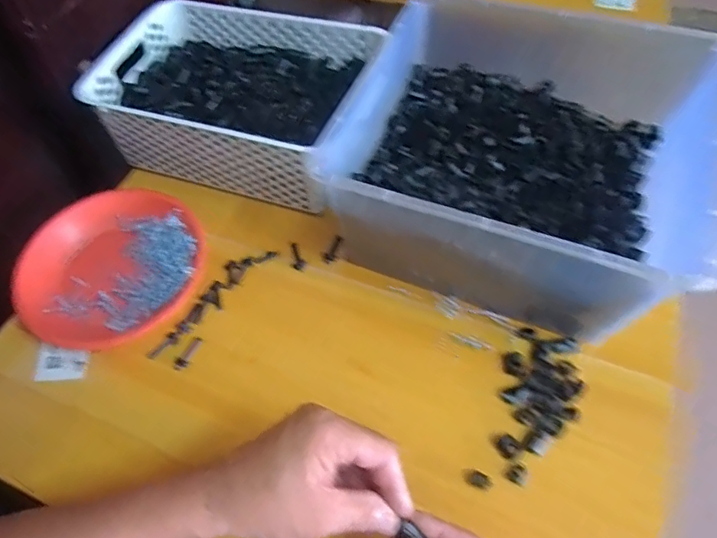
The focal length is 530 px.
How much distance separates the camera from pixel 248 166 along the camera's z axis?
55.0 centimetres

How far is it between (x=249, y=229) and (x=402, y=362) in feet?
0.722

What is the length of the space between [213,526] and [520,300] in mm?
337

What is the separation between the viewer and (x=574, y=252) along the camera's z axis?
0.400 m

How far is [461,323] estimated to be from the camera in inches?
20.29

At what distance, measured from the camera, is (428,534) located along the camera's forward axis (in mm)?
353

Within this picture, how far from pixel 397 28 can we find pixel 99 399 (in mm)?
476

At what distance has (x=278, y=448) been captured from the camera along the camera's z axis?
1.075ft

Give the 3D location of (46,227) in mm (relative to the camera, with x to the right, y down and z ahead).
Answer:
(-333, -44, 531)

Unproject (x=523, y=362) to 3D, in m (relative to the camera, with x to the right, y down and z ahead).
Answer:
(0.142, 0.081, 0.493)

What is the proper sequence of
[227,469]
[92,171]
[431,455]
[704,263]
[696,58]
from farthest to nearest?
[92,171], [696,58], [431,455], [704,263], [227,469]

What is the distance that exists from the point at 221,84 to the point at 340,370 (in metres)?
0.365

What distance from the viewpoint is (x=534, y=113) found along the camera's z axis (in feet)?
2.018

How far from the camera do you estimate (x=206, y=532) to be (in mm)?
309

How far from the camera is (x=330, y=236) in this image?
1.872ft

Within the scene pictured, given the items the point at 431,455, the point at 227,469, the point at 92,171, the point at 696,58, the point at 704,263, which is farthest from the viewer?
the point at 92,171

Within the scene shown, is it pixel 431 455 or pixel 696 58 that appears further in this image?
pixel 696 58

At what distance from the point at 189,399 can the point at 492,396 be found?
265 millimetres

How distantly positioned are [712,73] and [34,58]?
0.714 meters

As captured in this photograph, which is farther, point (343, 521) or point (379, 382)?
point (379, 382)

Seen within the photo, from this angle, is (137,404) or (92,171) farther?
(92,171)

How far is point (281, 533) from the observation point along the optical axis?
12.20 inches

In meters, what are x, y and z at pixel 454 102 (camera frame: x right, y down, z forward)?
(0.104, -0.186, 0.609)
